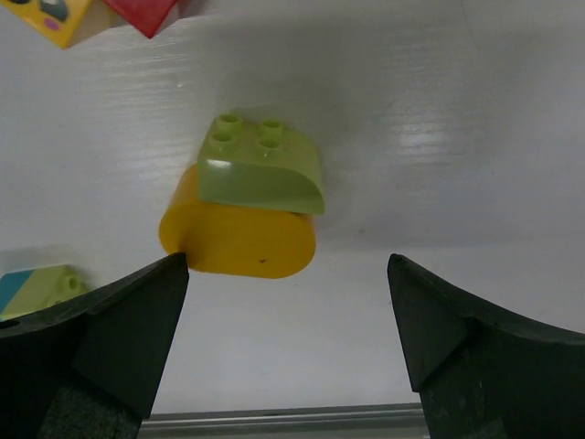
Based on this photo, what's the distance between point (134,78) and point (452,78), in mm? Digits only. 121
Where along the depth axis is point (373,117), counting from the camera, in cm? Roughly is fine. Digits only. 15
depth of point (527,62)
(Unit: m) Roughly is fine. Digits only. 0.13
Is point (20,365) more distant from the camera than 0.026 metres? yes
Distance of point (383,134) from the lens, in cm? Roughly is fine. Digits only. 15
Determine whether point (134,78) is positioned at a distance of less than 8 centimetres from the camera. no
